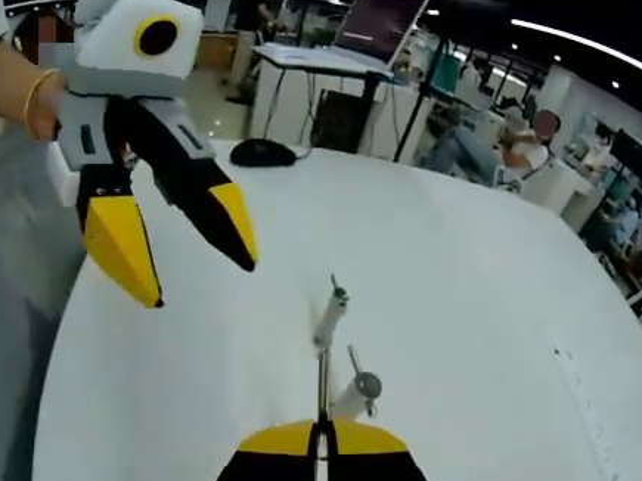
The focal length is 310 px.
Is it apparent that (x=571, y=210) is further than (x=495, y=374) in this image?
Yes

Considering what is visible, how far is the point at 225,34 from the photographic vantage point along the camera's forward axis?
383.8 centimetres

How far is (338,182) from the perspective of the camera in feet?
1.702

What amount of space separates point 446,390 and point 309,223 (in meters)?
0.258

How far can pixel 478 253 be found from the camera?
18.38 inches

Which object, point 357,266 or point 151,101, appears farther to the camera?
point 357,266

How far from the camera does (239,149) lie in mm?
482

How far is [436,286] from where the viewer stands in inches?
14.48

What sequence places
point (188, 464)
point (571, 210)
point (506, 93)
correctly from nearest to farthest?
point (188, 464) < point (571, 210) < point (506, 93)

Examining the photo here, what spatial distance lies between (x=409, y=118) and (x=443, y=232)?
71.00 inches

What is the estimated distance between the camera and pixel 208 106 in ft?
10.162

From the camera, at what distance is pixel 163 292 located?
26.5 cm

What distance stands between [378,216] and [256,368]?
11.95 inches

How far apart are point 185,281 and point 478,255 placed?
1.390 ft

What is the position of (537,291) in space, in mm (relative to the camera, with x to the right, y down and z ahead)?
(370, 73, 435)

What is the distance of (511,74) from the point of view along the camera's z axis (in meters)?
4.560

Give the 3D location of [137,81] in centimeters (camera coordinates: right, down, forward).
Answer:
(-10.3, -9.6, 14.2)

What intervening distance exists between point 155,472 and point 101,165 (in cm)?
19.1

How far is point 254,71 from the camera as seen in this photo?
3295 mm

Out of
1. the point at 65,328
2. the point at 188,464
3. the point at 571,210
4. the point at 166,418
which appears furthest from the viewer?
the point at 571,210

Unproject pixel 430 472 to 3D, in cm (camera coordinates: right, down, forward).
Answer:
(8.9, 18.0, 18.6)

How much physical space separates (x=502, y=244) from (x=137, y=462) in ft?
2.024

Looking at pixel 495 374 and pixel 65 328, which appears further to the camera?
pixel 495 374
